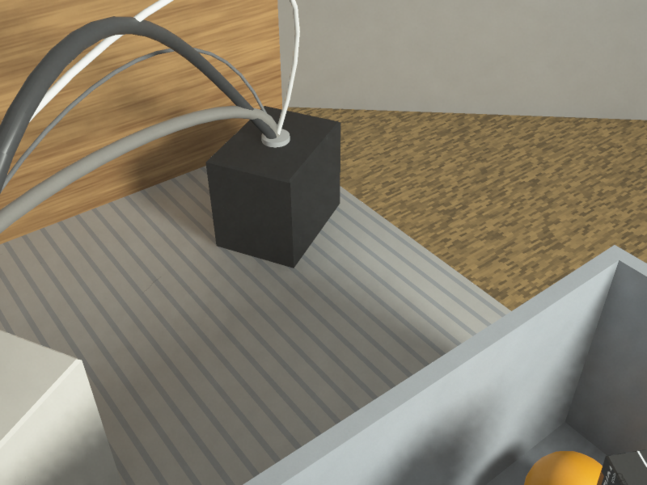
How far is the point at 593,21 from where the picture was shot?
8.405ft

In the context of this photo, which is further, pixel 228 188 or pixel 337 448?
pixel 228 188

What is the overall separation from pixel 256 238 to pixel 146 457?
9.53 inches

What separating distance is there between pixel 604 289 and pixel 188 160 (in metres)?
0.517

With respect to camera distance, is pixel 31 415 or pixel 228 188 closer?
pixel 31 415

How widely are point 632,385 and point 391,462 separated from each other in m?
0.198

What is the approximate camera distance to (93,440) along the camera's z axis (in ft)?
1.522

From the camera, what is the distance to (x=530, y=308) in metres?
0.425

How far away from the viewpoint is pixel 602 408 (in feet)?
1.720

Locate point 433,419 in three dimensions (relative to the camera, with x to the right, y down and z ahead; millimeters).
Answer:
(62, 100, 406)

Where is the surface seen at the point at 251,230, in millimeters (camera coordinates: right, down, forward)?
(-71, -11, 703)

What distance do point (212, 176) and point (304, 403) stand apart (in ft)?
0.769

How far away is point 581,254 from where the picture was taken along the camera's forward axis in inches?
85.12

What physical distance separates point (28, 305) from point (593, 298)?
1.630 ft

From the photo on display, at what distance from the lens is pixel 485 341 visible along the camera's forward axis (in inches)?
15.95

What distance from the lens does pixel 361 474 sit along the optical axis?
38.3 cm

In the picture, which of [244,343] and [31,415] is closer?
[31,415]

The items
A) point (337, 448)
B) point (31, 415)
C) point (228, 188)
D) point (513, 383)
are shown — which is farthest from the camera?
point (228, 188)

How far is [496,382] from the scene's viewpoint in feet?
1.432

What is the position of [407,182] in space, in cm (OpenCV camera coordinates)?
(28.6, -20.6, 246.3)

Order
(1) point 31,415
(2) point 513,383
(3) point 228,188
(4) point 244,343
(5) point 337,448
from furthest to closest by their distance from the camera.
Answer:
1. (3) point 228,188
2. (4) point 244,343
3. (2) point 513,383
4. (1) point 31,415
5. (5) point 337,448

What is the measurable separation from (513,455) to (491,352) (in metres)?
0.157

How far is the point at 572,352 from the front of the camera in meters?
0.493
